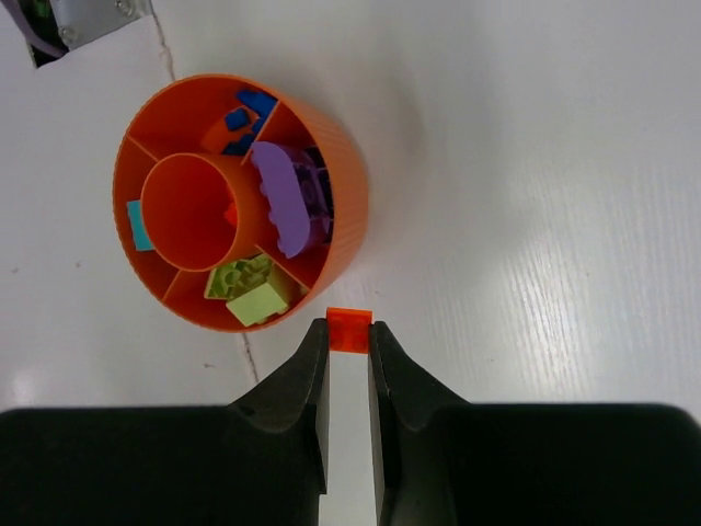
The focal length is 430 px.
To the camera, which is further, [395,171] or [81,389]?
[81,389]

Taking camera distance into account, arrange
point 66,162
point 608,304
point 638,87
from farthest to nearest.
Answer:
point 66,162, point 608,304, point 638,87

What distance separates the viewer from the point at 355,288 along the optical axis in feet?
1.09

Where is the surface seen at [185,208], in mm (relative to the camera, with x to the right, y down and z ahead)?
(-103, -35, 256)

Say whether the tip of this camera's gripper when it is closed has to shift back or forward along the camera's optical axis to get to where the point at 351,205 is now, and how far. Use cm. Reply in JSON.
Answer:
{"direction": "forward", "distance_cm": 10.1}

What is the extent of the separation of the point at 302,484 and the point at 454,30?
11.62 inches

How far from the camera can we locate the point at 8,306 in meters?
0.43

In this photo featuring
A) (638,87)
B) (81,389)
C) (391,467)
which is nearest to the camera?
(391,467)

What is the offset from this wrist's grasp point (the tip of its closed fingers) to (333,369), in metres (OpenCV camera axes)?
(-0.017, 0.061, 0.201)

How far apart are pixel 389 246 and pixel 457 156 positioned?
0.08 metres

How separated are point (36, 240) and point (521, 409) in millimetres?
493

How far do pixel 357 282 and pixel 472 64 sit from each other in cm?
17.0

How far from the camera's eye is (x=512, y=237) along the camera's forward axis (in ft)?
0.96

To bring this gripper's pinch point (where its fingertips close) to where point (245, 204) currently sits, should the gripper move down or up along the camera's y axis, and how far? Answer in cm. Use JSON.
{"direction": "up", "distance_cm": 5.4}

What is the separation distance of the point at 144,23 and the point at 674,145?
385mm

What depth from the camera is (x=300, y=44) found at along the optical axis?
307 millimetres

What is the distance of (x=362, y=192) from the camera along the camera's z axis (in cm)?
27.8

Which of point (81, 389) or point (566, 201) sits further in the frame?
point (81, 389)

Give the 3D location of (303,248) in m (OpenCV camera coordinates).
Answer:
(-0.029, -0.011, 0.229)

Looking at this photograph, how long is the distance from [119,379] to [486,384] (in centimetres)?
33.9

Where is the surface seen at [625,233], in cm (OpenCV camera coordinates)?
(17.1, -2.2, 27.3)

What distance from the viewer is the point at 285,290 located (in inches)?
9.73

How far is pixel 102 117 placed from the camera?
1.181 feet

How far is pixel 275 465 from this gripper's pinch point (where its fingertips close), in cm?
10.1

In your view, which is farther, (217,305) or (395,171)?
(395,171)

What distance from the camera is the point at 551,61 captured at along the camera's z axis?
26.6cm

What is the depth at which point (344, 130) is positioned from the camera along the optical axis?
0.31m
